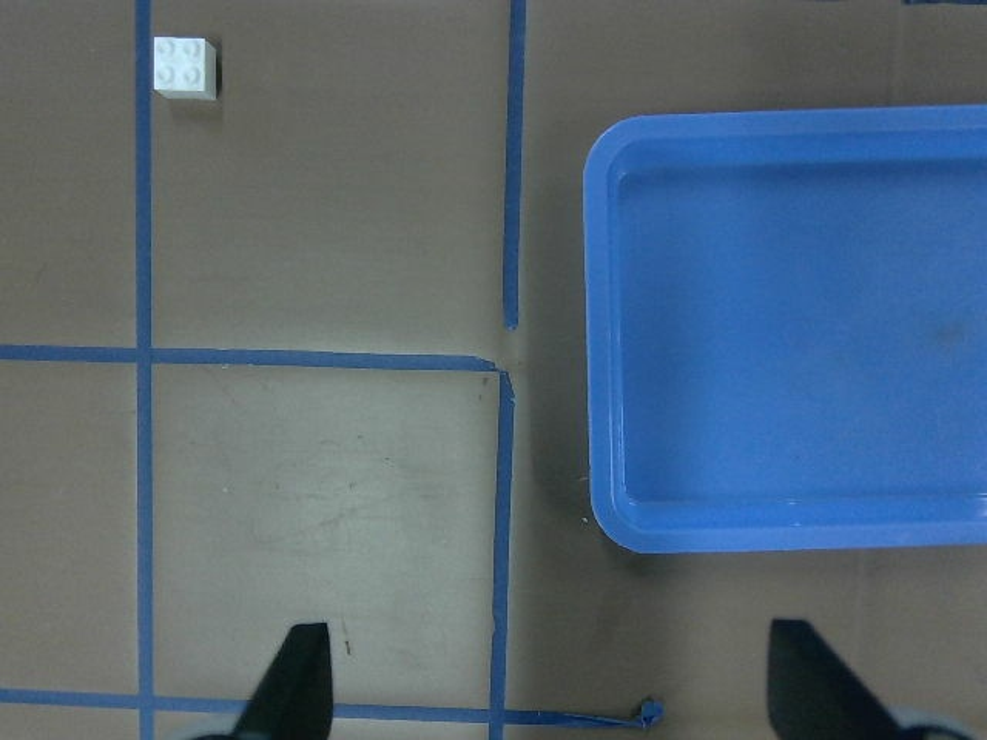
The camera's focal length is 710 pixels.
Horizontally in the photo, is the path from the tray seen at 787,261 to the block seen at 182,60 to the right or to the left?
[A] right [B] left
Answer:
B
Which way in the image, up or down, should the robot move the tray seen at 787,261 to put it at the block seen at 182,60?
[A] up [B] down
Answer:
A
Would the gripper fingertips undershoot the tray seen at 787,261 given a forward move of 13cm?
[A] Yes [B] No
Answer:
A
